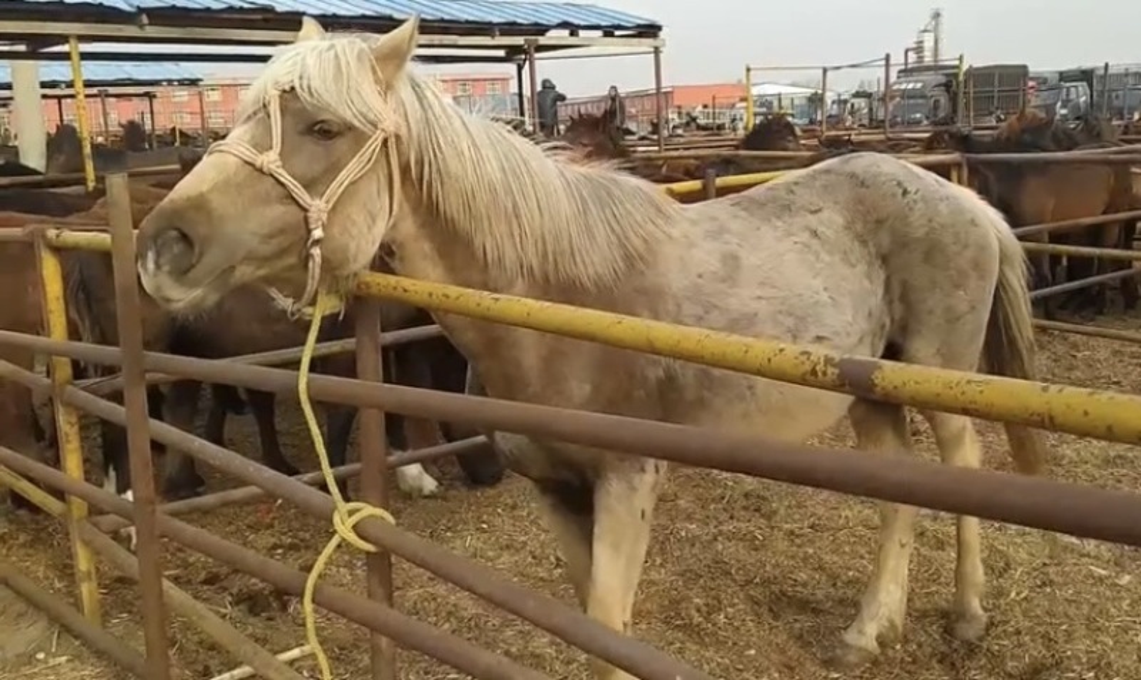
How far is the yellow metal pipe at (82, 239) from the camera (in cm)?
296.1
